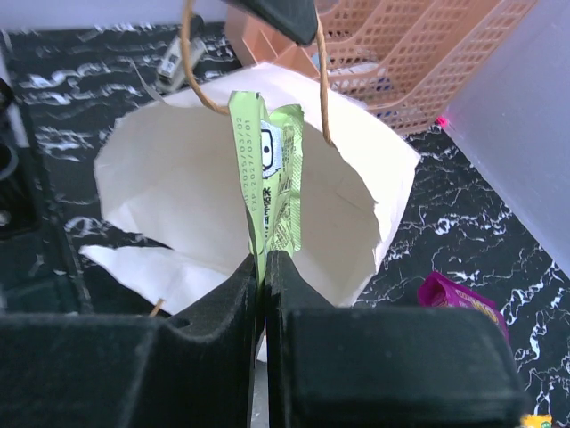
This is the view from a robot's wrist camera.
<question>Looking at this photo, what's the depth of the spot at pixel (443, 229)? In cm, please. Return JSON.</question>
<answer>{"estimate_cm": 58.3}</answer>
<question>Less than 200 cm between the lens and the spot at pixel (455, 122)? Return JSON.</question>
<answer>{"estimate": true}</answer>
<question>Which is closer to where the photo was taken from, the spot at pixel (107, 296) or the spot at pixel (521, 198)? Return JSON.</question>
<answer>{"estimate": "spot at pixel (107, 296)"}</answer>
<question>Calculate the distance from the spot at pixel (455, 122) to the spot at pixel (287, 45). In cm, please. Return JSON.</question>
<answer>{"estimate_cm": 38.6}</answer>
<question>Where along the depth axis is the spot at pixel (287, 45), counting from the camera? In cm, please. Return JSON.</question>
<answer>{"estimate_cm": 60.8}</answer>
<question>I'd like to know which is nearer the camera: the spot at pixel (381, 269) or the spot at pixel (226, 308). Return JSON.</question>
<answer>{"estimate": "spot at pixel (226, 308)"}</answer>
